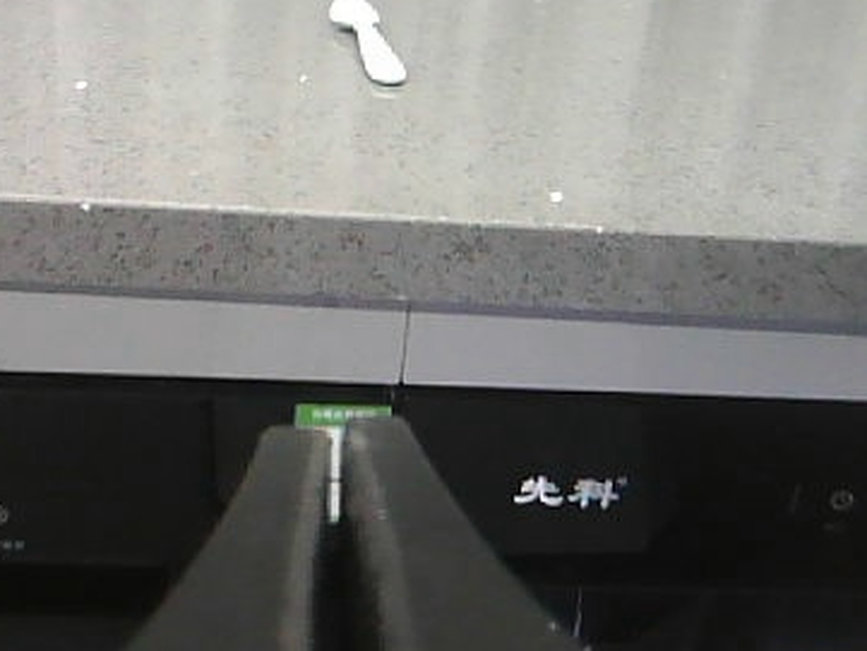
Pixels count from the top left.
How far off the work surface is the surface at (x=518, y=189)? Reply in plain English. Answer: Measured up from the work surface, the surface at (x=518, y=189) is at 0.0 cm.
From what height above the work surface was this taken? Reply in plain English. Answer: The lens's height over the work surface is 19.8 cm.
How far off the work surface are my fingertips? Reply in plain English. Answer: The fingertips are 12.3 cm off the work surface.
